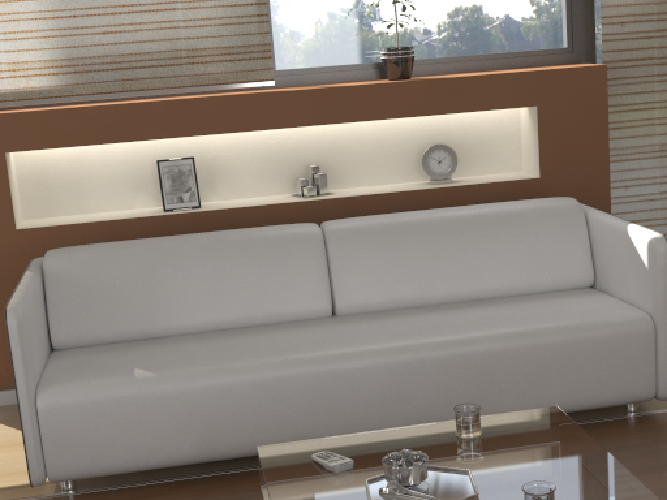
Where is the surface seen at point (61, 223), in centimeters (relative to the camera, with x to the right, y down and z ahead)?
(-113, -11, 487)

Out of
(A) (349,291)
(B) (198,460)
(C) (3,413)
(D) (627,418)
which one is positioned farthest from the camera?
(C) (3,413)

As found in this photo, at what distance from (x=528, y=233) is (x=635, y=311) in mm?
612

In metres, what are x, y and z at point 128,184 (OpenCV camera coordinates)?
(-0.89, -0.28, 5.08)

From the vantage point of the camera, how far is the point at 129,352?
413 cm

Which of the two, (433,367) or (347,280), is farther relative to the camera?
(347,280)

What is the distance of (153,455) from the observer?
150 inches

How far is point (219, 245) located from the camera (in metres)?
4.39

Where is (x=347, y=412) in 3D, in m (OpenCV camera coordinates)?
(0.05, 0.55, 3.88)

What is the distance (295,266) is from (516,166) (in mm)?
1435

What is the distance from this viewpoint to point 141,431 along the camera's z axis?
12.4 feet

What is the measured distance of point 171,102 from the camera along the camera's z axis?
480 centimetres

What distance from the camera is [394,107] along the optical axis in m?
4.94

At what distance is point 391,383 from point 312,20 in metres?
1.97

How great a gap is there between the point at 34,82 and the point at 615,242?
95.0 inches

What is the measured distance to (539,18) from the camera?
5328 mm

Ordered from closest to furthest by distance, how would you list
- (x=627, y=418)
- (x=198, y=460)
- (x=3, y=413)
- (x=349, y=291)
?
(x=198, y=460) < (x=627, y=418) < (x=349, y=291) < (x=3, y=413)

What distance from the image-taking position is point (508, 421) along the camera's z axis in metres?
3.31

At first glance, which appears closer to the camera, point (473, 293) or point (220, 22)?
point (473, 293)

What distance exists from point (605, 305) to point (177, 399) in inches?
62.6

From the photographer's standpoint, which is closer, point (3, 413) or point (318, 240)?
point (318, 240)

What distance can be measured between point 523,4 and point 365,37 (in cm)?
75

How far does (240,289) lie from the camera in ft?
14.3
